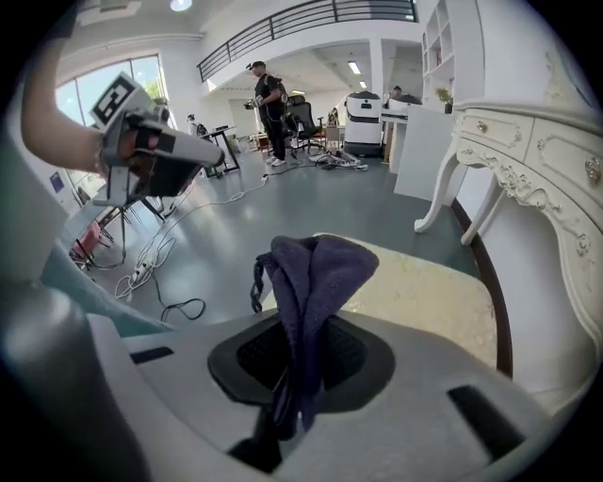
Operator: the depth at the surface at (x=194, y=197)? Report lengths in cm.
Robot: Measured from the camera, the surface at (x=194, y=197) is 168 centimetres away.
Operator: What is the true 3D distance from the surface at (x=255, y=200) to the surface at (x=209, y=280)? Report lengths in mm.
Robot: Measured point to point, the surface at (x=255, y=200) and the surface at (x=209, y=280) are 849 millimetres apart.
